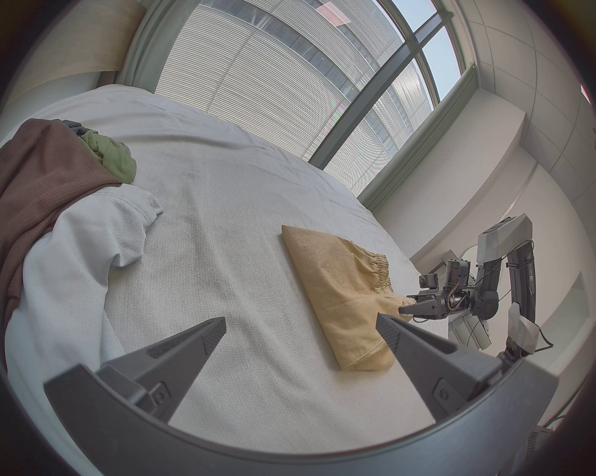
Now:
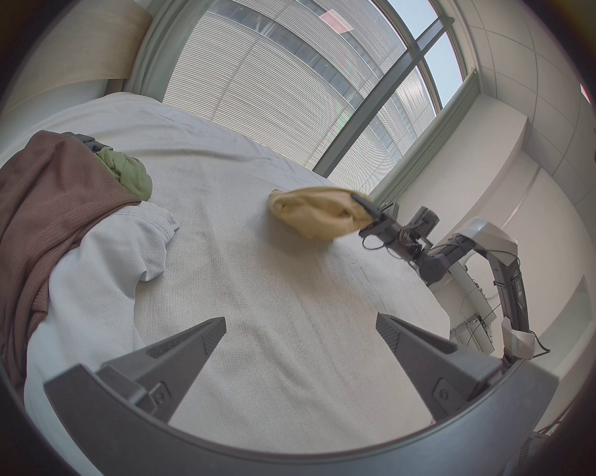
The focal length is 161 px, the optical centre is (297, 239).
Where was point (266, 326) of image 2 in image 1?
[256, 319]
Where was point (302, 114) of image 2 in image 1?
[298, 106]
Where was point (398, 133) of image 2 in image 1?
[394, 127]
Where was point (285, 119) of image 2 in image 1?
[280, 110]
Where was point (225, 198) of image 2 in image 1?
[214, 184]
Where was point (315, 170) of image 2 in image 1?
[310, 162]
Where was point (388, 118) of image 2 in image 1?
[385, 112]
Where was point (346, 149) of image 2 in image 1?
[342, 142]
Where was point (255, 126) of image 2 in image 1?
[250, 117]
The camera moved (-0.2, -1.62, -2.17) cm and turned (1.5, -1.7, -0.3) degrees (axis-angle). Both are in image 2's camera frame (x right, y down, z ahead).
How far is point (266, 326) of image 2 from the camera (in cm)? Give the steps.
Same point in image 1: (256, 319)
Lens distortion: too large to triangulate
Depth by eye ≈ 18.1 cm
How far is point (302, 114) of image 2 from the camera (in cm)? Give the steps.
Same point in image 1: (298, 106)
Lens distortion: too large to triangulate
Depth by eye ≈ 103.1 cm
